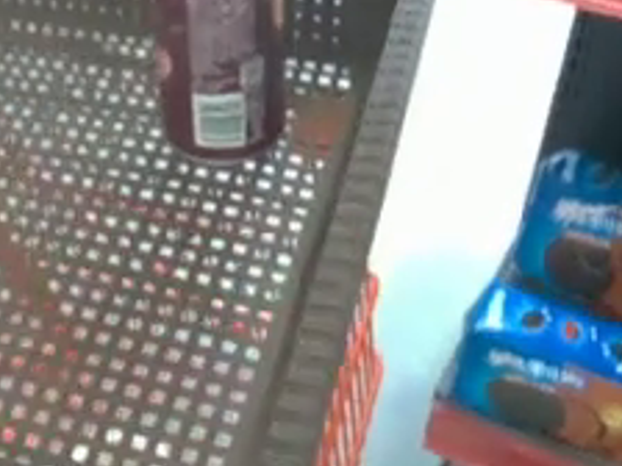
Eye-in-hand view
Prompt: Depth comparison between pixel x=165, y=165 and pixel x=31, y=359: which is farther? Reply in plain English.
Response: My answer is pixel x=165, y=165.

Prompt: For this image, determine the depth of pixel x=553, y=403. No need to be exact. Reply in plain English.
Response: Its depth is about 26 inches.

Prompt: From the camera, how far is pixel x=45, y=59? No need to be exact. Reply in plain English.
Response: Looks like 20 inches.

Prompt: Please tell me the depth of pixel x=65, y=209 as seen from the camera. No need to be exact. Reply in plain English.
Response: Its depth is about 17 inches.

